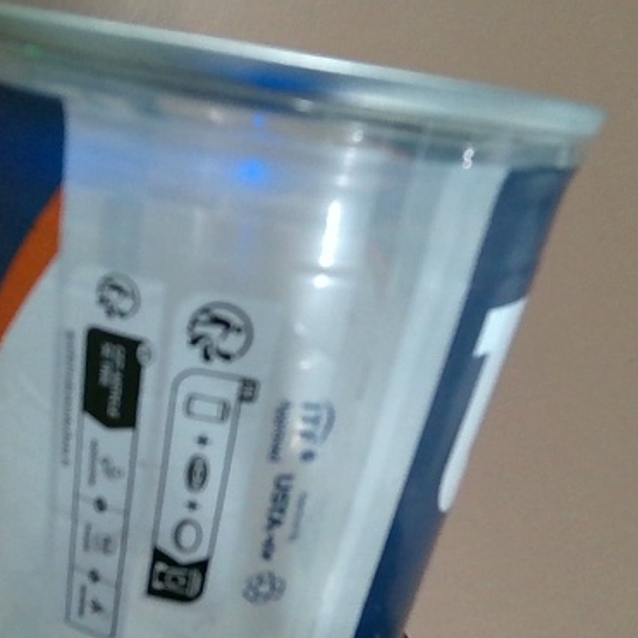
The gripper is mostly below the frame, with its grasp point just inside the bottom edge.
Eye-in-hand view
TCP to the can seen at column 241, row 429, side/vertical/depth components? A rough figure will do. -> right 0 inches, up 2 inches and back 3 inches
